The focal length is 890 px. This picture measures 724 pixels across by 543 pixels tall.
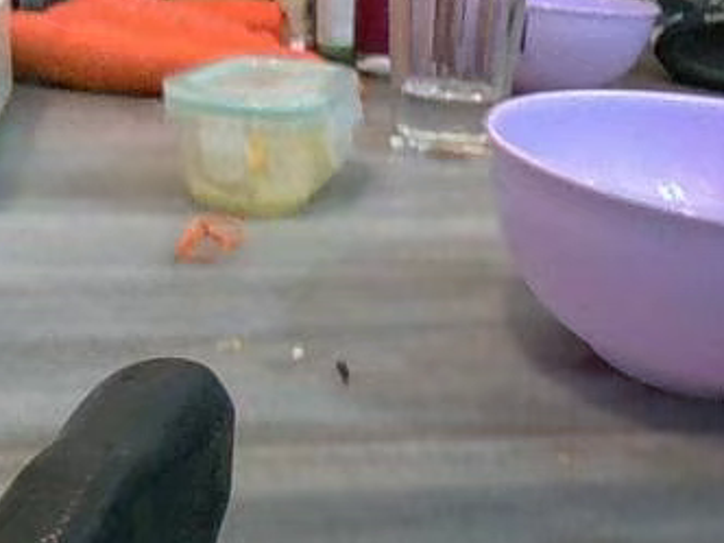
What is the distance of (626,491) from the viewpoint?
0.634 ft

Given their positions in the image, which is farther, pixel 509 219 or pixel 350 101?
pixel 350 101

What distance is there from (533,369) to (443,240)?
0.104 meters

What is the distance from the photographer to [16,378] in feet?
0.763

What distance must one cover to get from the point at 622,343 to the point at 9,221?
229mm

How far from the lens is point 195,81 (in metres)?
0.357

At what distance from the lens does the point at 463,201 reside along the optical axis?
0.390 metres

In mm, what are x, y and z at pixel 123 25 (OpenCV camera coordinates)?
(-137, -141, 545)

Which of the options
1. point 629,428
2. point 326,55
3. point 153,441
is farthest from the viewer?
point 326,55

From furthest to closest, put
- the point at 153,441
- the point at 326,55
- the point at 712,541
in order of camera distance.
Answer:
the point at 326,55
the point at 712,541
the point at 153,441

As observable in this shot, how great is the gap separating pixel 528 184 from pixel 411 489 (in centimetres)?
8.1

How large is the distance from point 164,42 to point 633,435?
1.300 feet

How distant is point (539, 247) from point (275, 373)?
78mm

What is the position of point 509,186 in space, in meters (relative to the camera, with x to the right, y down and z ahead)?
(0.039, -0.022, 0.232)

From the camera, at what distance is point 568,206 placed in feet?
0.684

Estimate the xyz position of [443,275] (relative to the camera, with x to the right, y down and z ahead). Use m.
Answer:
(0.029, 0.002, 0.309)

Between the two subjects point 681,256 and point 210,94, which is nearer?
point 681,256

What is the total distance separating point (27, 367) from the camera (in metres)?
0.239

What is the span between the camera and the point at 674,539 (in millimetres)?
178

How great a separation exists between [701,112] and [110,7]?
41.3 centimetres

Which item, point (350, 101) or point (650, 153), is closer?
point (650, 153)

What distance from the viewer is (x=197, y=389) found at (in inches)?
3.70

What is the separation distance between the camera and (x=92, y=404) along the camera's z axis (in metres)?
0.088
